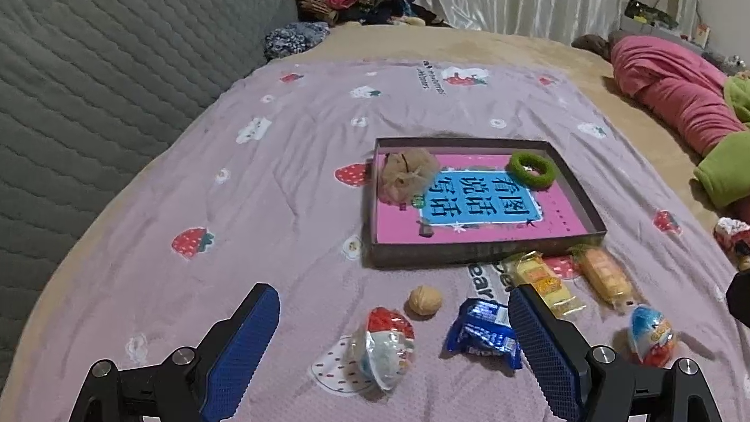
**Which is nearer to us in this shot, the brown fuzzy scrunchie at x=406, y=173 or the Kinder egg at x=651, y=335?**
Of the two, the brown fuzzy scrunchie at x=406, y=173 and the Kinder egg at x=651, y=335, the one nearest the camera is the Kinder egg.

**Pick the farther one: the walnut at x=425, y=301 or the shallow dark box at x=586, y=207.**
Checking the walnut at x=425, y=301 against the shallow dark box at x=586, y=207, the farther from the camera turns out to be the shallow dark box.

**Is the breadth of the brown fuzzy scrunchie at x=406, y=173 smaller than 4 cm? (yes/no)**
No.

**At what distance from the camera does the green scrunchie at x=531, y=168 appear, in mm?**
The estimated depth of the green scrunchie at x=531, y=168 from the camera is 509 mm.

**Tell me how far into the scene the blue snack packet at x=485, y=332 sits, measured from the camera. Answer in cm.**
The distance from the camera to the blue snack packet at x=485, y=332 is 26.8 cm.

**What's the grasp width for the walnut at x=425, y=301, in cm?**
For the walnut at x=425, y=301, the width is 3.3 cm.

